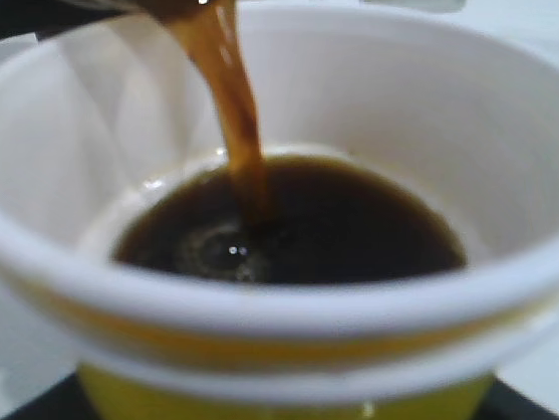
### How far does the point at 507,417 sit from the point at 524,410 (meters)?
Around 0.005 m.

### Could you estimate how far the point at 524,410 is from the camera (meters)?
Around 0.075 m.

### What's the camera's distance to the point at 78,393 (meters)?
Around 0.077 m.

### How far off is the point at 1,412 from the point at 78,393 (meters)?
Around 0.105 m.

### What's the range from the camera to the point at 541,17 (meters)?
Around 0.351 m.

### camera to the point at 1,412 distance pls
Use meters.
Around 0.157 m.

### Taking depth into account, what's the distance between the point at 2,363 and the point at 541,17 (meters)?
Around 0.382 m.

